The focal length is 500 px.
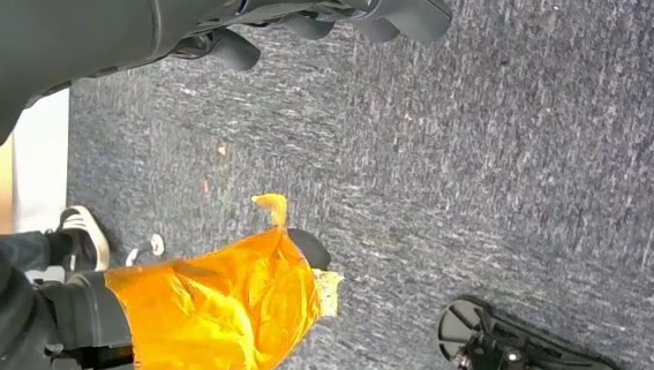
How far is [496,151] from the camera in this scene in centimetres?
62.7

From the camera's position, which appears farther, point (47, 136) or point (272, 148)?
point (47, 136)

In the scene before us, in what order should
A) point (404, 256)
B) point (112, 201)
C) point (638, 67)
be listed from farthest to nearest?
1. point (112, 201)
2. point (404, 256)
3. point (638, 67)

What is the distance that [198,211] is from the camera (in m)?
0.98

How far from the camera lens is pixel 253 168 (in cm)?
87.6

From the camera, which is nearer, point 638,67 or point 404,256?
point 638,67

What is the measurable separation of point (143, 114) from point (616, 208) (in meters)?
0.87

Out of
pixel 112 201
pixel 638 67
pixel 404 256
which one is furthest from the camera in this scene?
pixel 112 201

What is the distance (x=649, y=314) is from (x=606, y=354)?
2.81 inches

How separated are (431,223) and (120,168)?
2.465 ft

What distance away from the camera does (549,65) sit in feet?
1.88

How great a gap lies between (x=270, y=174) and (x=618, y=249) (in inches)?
20.43

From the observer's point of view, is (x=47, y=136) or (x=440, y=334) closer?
(x=440, y=334)

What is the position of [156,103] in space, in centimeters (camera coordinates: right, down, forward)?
(-34.9, -16.8, 100.8)

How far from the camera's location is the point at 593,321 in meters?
0.60

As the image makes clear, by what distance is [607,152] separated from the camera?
556mm

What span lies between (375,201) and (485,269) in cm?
17.9

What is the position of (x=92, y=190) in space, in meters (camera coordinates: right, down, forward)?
(-0.569, 0.014, 1.201)

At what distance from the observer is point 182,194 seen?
3.288 feet

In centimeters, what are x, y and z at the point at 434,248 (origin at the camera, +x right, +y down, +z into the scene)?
(14.8, 8.7, 69.9)

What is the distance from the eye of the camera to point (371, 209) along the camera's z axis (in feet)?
2.45

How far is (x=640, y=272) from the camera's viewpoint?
0.56 m

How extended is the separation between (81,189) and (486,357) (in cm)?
103.0
